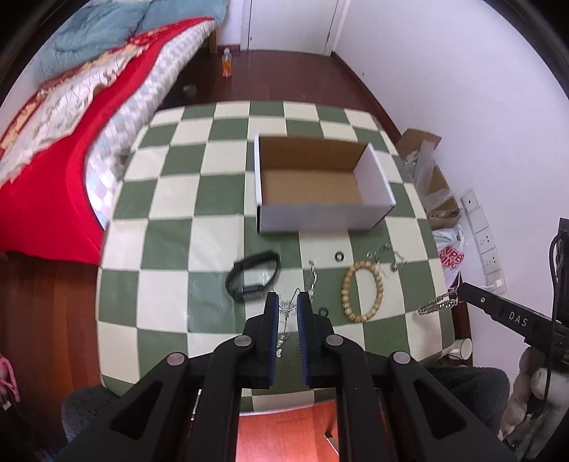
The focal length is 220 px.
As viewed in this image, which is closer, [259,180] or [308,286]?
[259,180]

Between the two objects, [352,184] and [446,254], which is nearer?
[352,184]

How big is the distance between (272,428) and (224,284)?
60.3cm

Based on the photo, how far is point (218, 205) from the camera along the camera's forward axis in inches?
12.01

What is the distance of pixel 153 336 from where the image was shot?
220 mm

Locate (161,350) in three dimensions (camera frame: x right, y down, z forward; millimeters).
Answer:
(-156, 136, 216)

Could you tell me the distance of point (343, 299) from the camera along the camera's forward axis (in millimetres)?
270

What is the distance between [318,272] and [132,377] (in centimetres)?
29.6

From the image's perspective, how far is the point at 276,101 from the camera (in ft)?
3.728

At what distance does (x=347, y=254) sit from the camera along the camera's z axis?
0.301 metres

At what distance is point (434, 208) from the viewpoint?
2.498 feet

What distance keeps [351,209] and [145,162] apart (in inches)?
14.11

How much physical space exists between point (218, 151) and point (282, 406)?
40.0 centimetres

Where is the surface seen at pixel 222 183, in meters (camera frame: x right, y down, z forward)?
(-0.099, -0.089, 0.320)

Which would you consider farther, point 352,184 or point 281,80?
point 281,80

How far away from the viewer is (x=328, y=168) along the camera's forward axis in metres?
0.352

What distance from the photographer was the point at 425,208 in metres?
0.802
